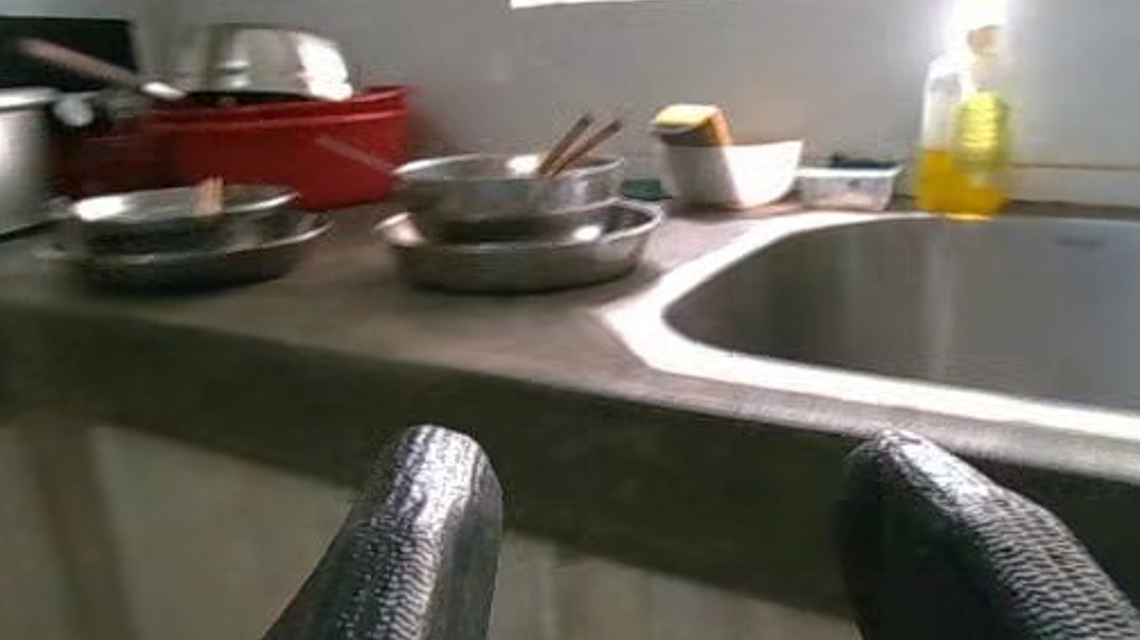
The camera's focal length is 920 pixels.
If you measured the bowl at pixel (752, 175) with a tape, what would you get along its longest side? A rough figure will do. around 0.11 m
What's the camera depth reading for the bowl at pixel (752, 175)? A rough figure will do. around 0.79 m
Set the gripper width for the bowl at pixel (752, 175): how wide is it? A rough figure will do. around 0.05 m
